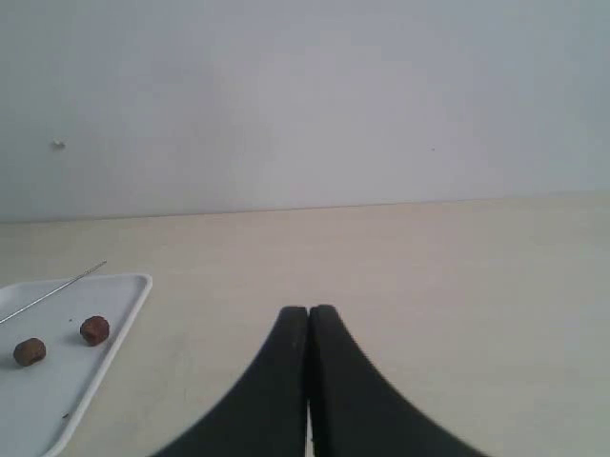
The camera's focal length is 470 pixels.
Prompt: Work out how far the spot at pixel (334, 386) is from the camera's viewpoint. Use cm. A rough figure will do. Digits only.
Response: 8

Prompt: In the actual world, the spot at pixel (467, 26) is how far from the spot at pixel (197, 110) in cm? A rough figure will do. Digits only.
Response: 37

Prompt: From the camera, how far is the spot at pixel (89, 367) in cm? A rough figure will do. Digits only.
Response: 42

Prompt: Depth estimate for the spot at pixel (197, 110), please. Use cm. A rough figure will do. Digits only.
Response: 66

